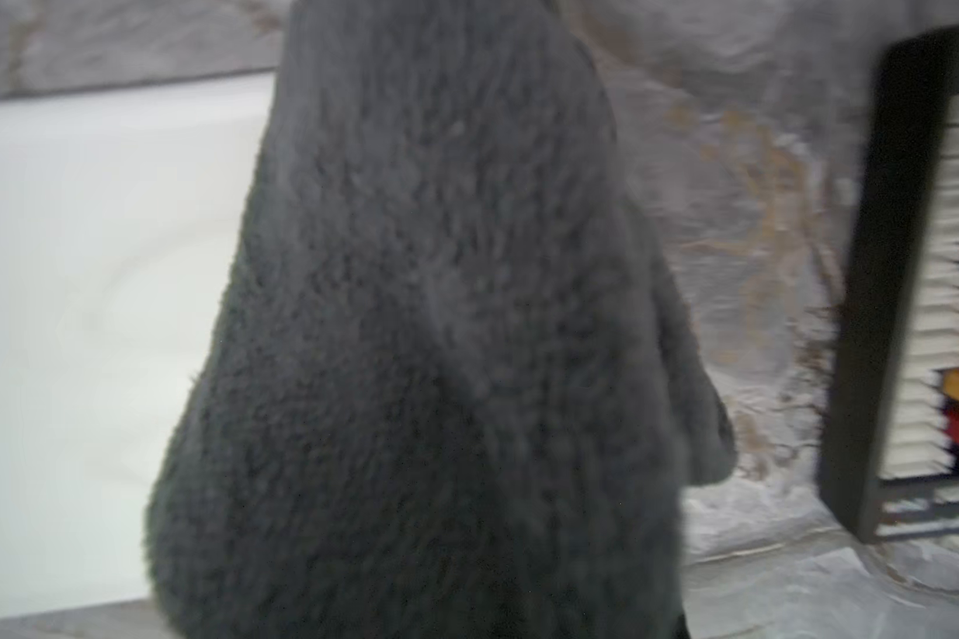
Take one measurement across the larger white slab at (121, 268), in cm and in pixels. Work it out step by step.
True size ≈ 16.3 cm
Edges: (121, 90), (121, 599)
Apparent size = 599 - 90 = 509 px
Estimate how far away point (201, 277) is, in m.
0.11
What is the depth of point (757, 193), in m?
0.12
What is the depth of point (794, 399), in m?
0.14
